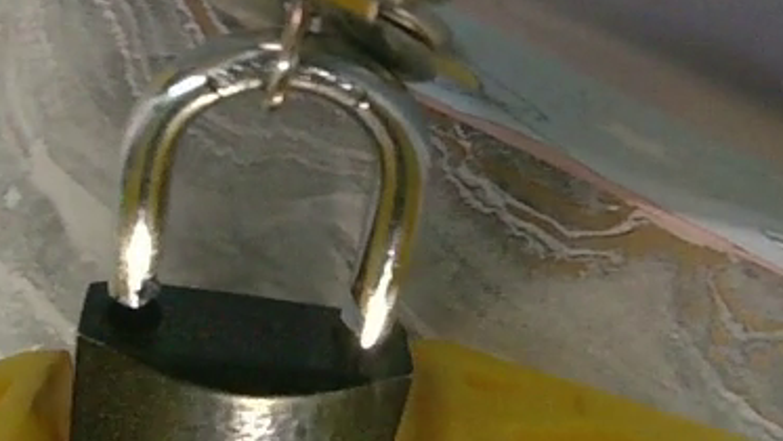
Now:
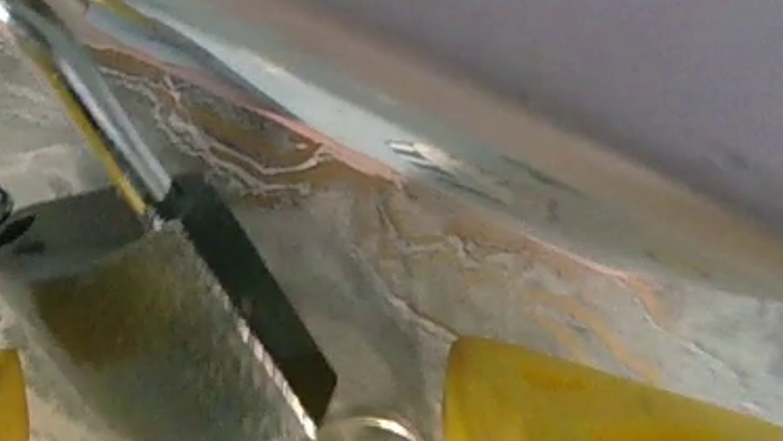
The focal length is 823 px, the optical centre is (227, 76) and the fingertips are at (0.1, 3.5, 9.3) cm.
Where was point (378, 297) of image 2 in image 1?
[708, 388]
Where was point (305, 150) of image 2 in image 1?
[617, 212]
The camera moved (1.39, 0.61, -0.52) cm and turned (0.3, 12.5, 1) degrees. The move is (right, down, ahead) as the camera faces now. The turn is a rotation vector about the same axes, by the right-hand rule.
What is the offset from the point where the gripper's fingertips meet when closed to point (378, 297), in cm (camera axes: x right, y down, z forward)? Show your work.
Match in image 1: (708, 388)
Lens distortion: small
Without the rotation = (708, 388) rotated by (-0.3, -12.5, -1) degrees = (497, 357)
Parallax in x = 497 − 378 = 119 px
Pixels from centre = 497 − 227 = 270 px
Depth = (focal length × move right − pixels from centre × move ahead) / parallax = (823 × 1.39 − 270 × (-0.52)) / 119 = (1143.97 − (-140.4)) / 119 = 1284.37 / 119 = 10.8 cm
Right of the camera = (x − centre x) × depth / focal length = (378 − 227) × 10.8 / 823 = 2.0 cm
Down from the camera = (y − centre y) × depth / focal length = (297 − 76) × 10.8 / 823 = 2.9 cm
From the fingertips = (right, down, depth) − fingertips = (2.0, 2.9, 10.8) − (0.1, 3.5, 9.3) = (1.9, -0.6, 1.5) cm
Between the fingers? no
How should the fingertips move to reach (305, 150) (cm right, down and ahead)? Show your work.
Match in image 1: (617, 212)
Lens distortion: small
Without the rotation = (617, 212) rotated by (-0.3, -12.5, -1) degrees = (417, 201)
Parallax in x = 417 − 305 = 112 px
Pixels from centre = 417 − 227 = 190 px
Depth = (focal length × move right − pixels from centre × move ahead) / parallax = (823 × 1.39 − 190 × (-0.52)) / 112 = (1143.97 − (-98.8)) / 112 = 1242.77 / 112 = 11.1 cm
Right of the camera = (x − centre x) × depth / focal length = (305 − 227) × 11.1 / 823 = 1.1 cm
Down from the camera = (y − centre y) × depth / focal length = (150 − 76) × 11.1 / 823 = 1.0 cm
From the fingertips = (right, down, depth) − fingertips = (1.1, 1.0, 11.1) − (0.1, 3.5, 9.3) = (1.0, -2.5, 1.8) cm
Between the fingers? no
